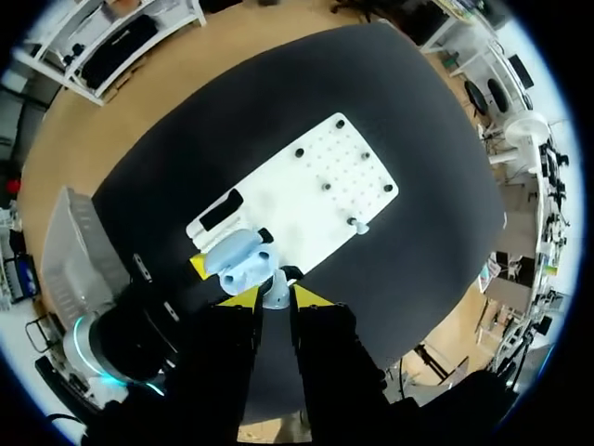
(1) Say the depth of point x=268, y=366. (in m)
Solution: ~0.275 m.
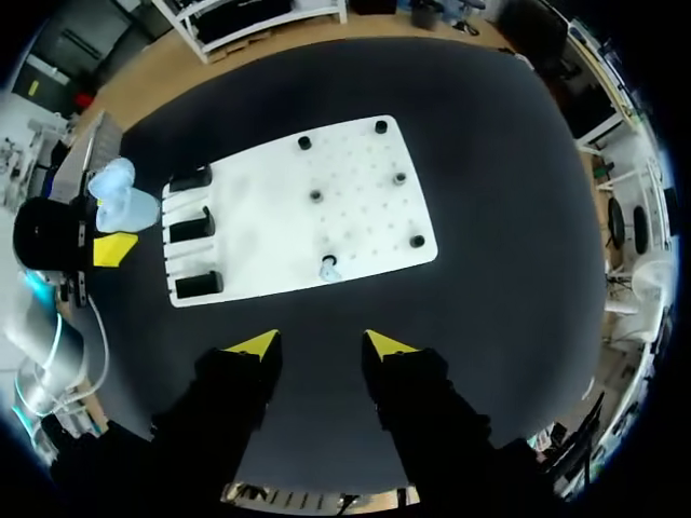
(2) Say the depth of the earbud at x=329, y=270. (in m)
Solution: ~0.175 m.
